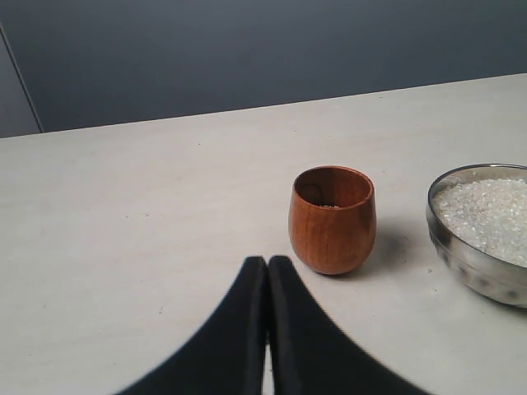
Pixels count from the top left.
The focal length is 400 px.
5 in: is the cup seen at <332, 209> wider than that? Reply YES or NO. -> NO
